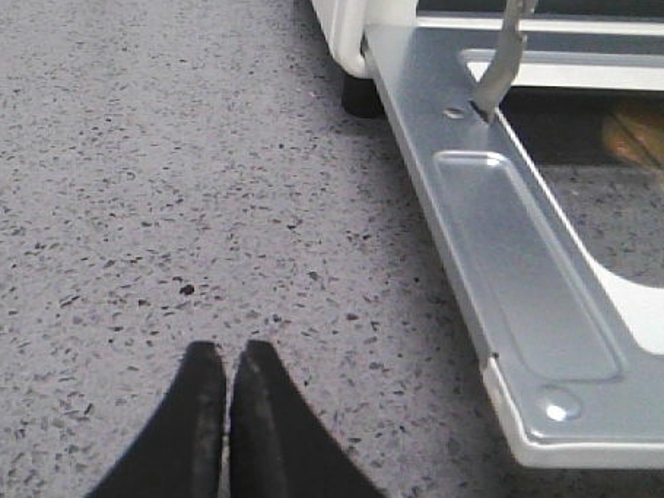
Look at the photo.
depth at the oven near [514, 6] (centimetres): 19.0
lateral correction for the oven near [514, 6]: right
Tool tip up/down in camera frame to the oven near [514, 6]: up
